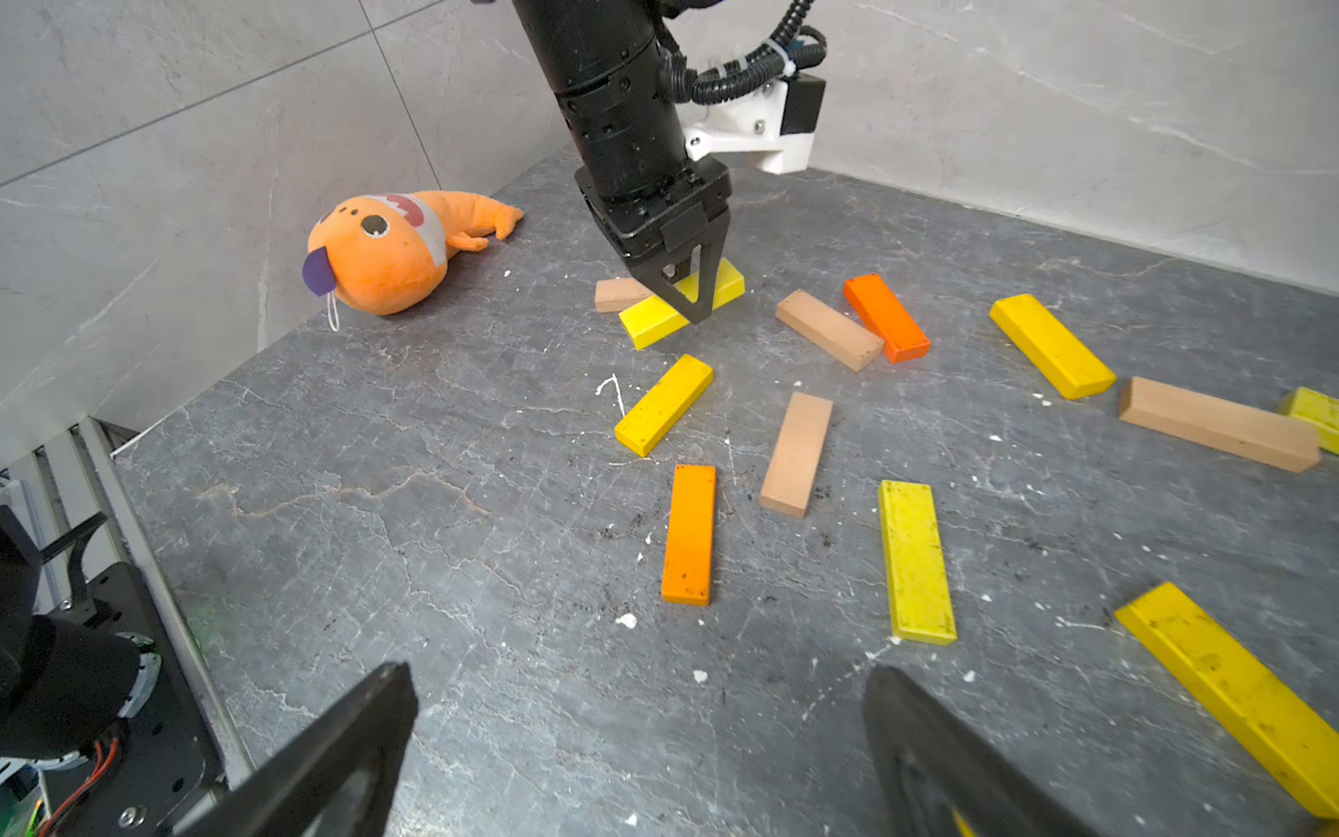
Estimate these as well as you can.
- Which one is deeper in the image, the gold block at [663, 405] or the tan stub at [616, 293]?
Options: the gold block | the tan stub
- the tan stub
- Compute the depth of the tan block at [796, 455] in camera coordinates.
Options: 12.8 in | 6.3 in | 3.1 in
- 12.8 in
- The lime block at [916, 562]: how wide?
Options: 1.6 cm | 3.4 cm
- 3.4 cm
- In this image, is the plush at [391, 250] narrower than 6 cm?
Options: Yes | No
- No
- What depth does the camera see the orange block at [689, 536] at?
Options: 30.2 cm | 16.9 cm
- 30.2 cm
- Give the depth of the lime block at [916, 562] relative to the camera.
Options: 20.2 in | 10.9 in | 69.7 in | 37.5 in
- 10.9 in
